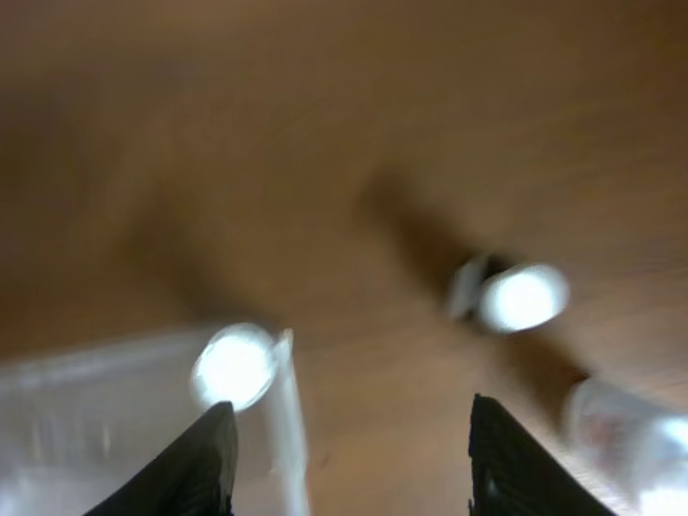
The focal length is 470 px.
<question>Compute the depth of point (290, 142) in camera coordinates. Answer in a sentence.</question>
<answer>I'd say 14.0 in.</answer>
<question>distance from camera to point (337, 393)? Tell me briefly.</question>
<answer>About 13.7 in from the camera.</answer>
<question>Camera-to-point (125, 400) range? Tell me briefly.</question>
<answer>Around 13.9 in.</answer>
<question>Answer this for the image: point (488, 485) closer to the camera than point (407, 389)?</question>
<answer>Yes</answer>
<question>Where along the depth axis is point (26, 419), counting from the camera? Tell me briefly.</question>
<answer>Roughly 14.0 in from the viewpoint.</answer>
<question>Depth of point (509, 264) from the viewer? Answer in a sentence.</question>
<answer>The camera is 13.7 in from point (509, 264).</answer>
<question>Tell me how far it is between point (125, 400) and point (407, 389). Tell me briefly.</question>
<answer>Somewhere around 8.5 in.</answer>
